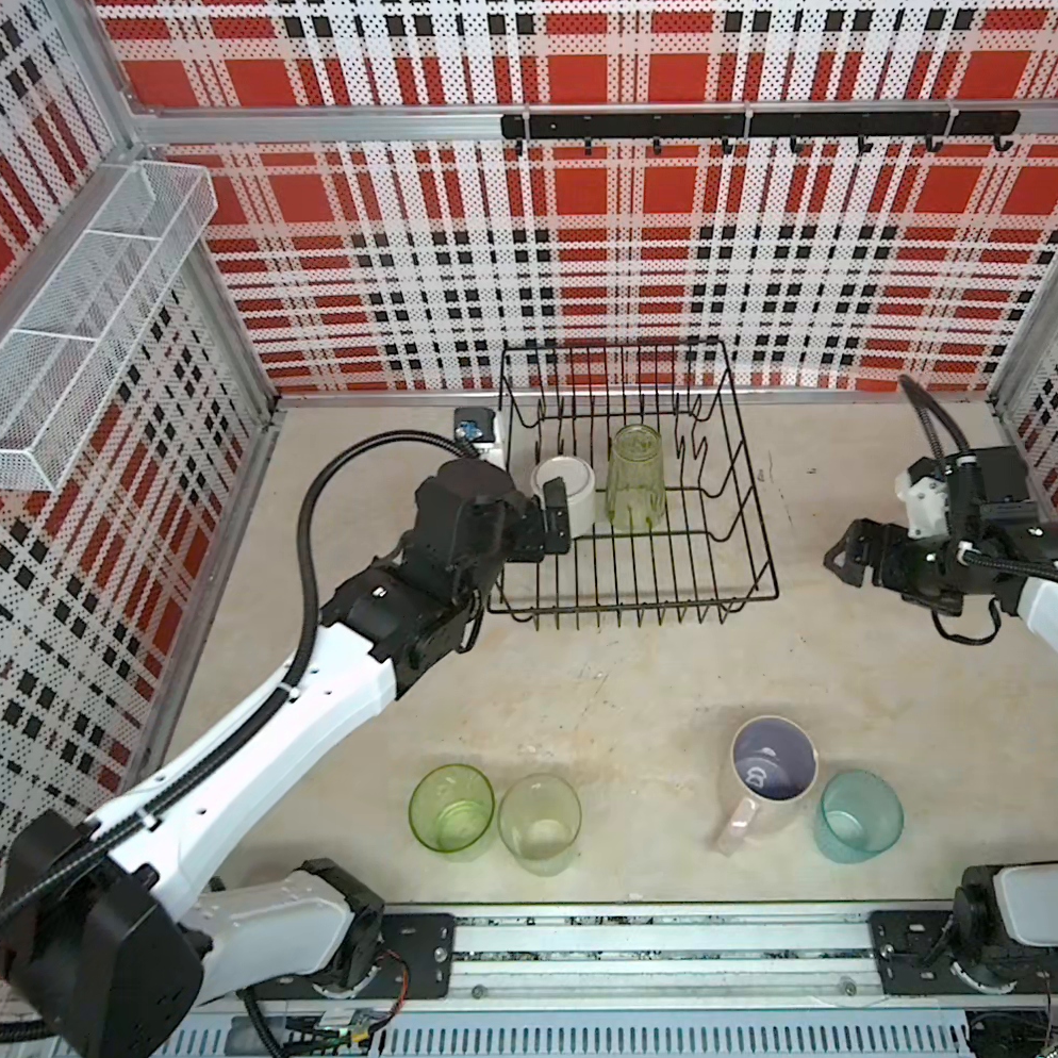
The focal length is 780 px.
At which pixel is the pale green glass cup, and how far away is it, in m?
(540, 804), 0.739 m
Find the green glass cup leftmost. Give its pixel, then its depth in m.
(452, 808), 0.831 m
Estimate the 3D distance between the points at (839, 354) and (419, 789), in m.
0.89
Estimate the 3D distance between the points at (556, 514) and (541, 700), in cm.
31.3
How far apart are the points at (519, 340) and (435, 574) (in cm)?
70.6
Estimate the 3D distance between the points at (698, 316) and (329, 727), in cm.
86.6
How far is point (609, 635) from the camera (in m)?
0.97
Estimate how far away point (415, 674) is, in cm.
55.0
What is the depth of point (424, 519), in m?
0.57
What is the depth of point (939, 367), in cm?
123.8
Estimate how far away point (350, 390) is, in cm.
128.5
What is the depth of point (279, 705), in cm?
47.6
